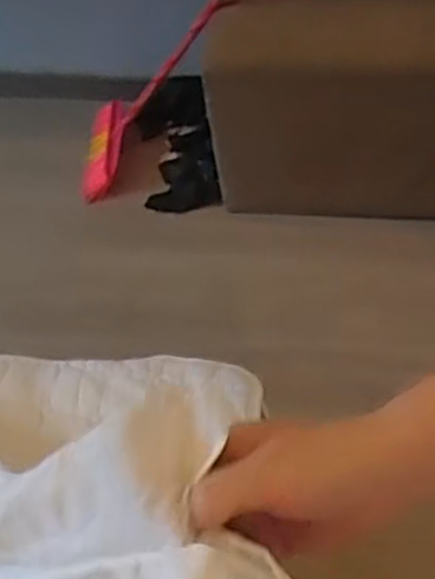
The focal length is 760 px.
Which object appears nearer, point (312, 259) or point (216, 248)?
point (312, 259)

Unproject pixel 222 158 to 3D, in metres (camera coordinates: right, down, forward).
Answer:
(0.016, -0.295, 1.733)

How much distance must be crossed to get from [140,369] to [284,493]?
0.613 meters

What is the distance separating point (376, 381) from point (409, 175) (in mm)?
533

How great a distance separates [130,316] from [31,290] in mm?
235

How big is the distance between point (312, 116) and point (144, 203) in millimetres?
517

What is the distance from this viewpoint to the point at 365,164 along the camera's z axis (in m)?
1.751

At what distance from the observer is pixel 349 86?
156.9cm

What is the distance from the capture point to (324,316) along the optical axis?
1.592m

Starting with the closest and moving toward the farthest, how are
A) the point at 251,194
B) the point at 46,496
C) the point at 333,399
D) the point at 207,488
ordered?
the point at 207,488 < the point at 46,496 < the point at 333,399 < the point at 251,194

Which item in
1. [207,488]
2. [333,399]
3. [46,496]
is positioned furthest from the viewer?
[333,399]

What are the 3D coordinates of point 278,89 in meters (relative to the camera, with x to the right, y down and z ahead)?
(0.127, -0.411, 1.561)

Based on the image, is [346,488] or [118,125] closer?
[346,488]

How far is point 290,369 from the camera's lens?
5.197ft

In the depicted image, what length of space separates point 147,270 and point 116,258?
0.076 m

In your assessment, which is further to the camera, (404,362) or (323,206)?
(323,206)

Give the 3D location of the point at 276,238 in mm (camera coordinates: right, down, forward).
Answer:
(143, -123, 1823)

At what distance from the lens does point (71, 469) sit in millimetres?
357

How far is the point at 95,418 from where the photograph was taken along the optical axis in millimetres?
895

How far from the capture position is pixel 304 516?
33.7cm

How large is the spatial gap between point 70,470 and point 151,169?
1.649 m

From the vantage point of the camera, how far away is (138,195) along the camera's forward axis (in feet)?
6.348

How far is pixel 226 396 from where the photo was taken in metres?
0.885
